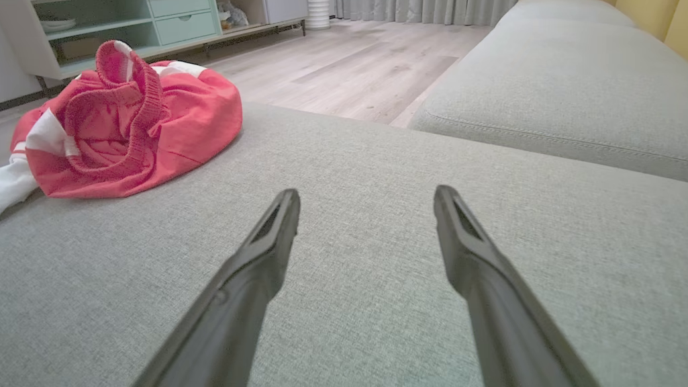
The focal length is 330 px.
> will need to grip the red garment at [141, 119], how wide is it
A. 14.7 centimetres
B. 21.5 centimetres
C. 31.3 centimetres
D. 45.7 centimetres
B.
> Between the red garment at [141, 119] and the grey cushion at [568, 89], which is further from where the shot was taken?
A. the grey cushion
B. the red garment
A.
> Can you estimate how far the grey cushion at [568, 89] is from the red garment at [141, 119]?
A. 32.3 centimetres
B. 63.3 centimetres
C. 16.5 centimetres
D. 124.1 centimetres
B.
